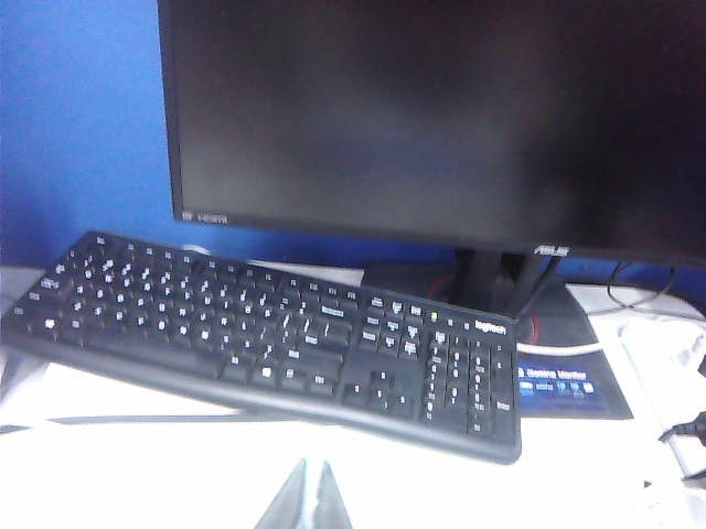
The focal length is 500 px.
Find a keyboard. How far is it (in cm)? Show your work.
Position in the image: (214, 330)
Edge pixels: (29, 290), (516, 391)
Size in pixels = √((516 − 29)² + (391 − 290)²) = 497 px
Actual size ≈ 43.8 cm
Depth = focal length × actual size ÷ size in pixels = 500 × 43.8 ÷ 497 = 44.1 cm
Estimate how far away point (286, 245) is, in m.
0.576
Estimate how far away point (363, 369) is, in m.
0.430
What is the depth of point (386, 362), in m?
0.438
